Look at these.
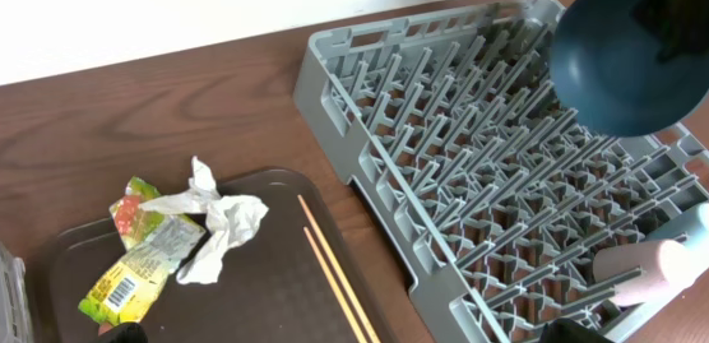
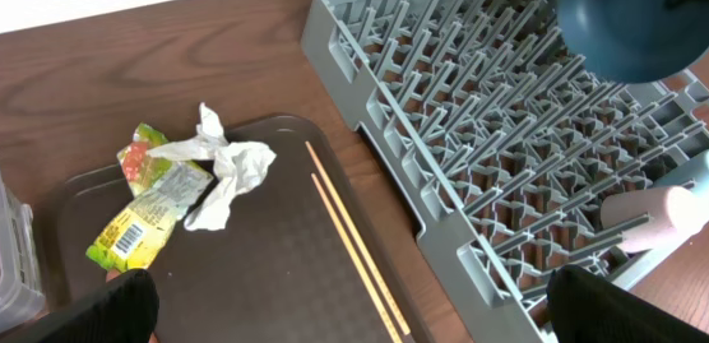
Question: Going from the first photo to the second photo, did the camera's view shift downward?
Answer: Yes.

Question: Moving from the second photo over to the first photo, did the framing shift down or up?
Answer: Up.

